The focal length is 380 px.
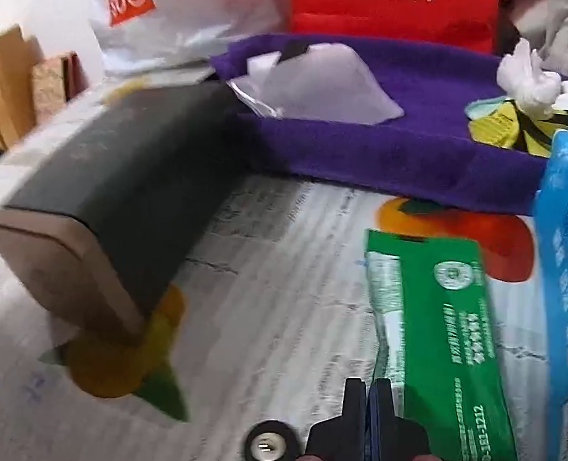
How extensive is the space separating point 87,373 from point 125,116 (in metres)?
0.12

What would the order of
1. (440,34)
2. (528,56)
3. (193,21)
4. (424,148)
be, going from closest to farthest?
1. (424,148)
2. (528,56)
3. (440,34)
4. (193,21)

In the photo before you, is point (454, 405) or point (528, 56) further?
point (528, 56)

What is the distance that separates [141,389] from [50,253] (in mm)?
64

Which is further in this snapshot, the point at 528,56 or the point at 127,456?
the point at 528,56

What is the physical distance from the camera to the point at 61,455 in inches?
4.55

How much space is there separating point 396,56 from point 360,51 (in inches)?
1.36

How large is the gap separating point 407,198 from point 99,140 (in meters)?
0.16

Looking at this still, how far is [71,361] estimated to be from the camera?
0.15 m

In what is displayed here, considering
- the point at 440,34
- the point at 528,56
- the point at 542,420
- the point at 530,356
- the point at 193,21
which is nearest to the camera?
the point at 542,420

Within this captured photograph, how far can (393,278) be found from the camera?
0.516ft

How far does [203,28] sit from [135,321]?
35.7cm

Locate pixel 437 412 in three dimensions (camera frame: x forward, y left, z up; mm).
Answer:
(111, -51, -62)

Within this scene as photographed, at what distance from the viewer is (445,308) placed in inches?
5.59

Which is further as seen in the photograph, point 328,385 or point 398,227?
point 398,227

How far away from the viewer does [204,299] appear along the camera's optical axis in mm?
165

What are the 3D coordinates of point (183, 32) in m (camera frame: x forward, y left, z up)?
(0.383, 0.124, 0.227)

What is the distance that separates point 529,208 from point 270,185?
147 millimetres

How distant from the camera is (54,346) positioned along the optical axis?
15.6cm

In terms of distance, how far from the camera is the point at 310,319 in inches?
5.91

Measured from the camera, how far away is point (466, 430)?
104mm

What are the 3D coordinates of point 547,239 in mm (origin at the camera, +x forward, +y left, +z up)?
(143, -118, 0)

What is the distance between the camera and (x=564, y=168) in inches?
5.03
